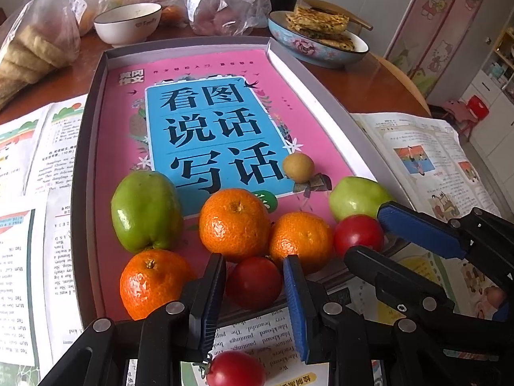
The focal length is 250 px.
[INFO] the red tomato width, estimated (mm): 27
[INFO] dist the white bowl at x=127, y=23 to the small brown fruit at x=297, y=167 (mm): 318
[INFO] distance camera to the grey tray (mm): 134
